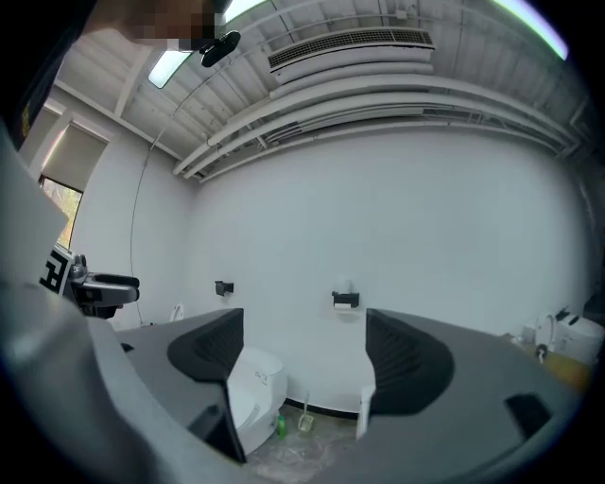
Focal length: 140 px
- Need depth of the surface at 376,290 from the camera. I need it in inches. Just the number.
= 32.0
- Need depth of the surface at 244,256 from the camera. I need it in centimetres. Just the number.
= 127.1
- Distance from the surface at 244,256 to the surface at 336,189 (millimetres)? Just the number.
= 1000
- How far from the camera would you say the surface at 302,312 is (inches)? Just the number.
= 37.7
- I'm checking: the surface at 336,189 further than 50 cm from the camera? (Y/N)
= Y
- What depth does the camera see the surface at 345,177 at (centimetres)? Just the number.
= 105.8
